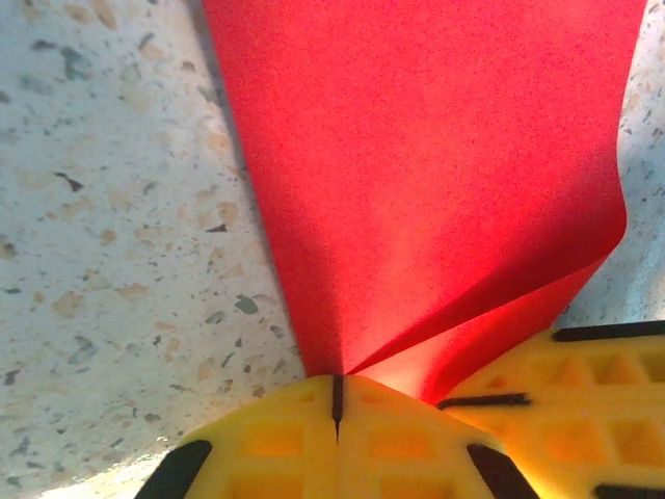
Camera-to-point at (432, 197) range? 8.4 cm
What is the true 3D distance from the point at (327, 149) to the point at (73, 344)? 5.2 cm
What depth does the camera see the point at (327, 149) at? 7.0 cm
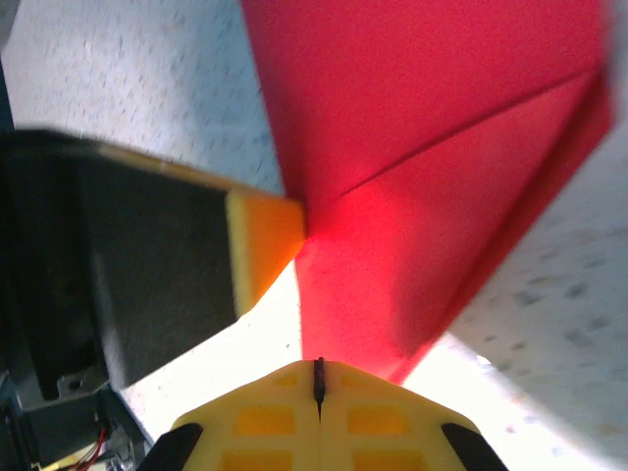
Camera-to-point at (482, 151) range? 8.5 cm
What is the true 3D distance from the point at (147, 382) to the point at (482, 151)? 30.2 cm
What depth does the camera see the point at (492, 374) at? 9.4 cm
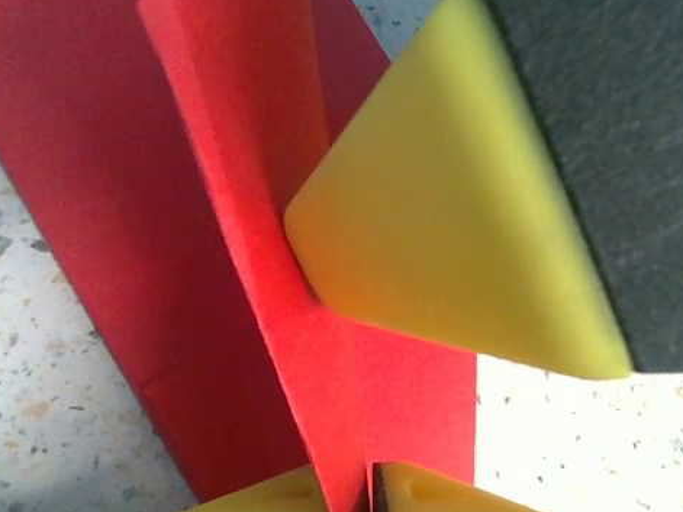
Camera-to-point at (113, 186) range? 9.9 cm
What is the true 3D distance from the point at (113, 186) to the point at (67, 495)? 5.0 cm
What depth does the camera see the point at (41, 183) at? 9.4 cm
